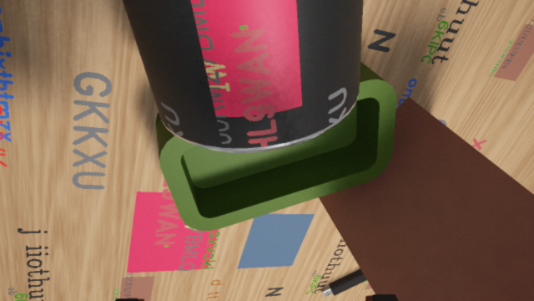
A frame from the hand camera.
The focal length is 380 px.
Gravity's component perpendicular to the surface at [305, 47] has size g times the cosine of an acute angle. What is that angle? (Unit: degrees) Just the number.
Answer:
13
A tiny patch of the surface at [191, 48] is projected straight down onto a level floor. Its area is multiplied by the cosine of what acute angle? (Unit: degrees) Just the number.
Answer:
37
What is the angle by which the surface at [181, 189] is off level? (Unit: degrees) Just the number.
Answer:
0
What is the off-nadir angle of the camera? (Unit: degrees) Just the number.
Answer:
39
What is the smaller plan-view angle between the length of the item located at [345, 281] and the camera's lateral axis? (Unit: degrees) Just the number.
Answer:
19
